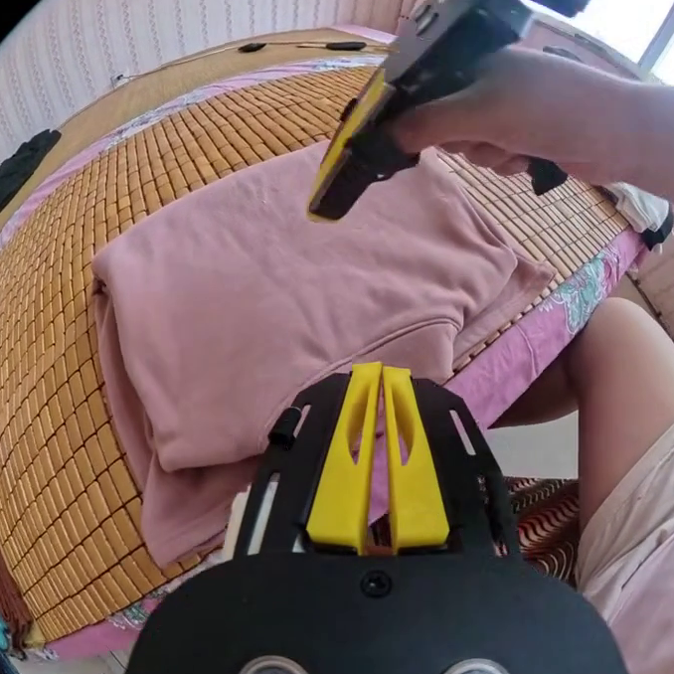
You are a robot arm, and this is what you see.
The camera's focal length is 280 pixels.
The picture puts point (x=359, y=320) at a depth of 0.23m.
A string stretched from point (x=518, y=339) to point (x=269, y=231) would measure 0.28m.
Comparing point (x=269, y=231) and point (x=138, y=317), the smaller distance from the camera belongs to point (x=138, y=317).
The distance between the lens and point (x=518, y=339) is 0.26m.
